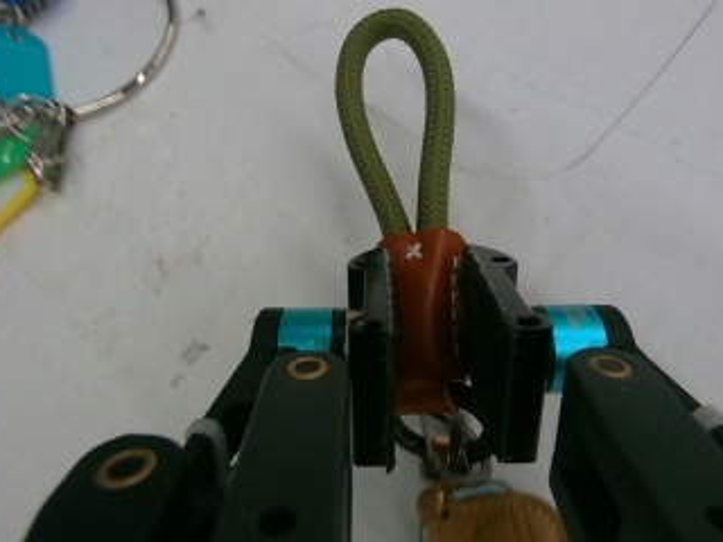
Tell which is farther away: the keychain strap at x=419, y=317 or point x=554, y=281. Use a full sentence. Given the keychain strap at x=419, y=317 and point x=554, y=281, the farther one from the lens is point x=554, y=281.
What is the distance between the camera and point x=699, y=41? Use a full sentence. Point x=699, y=41 sits 6.0 inches from the camera.
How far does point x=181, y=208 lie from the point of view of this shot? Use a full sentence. Point x=181, y=208 appears at a camera distance of 6.9 inches.
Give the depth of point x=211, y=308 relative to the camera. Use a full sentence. The camera is separated from point x=211, y=308 by 6.2 inches.
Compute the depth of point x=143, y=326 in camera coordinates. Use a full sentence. Looking through the camera, point x=143, y=326 is about 6.3 inches away.
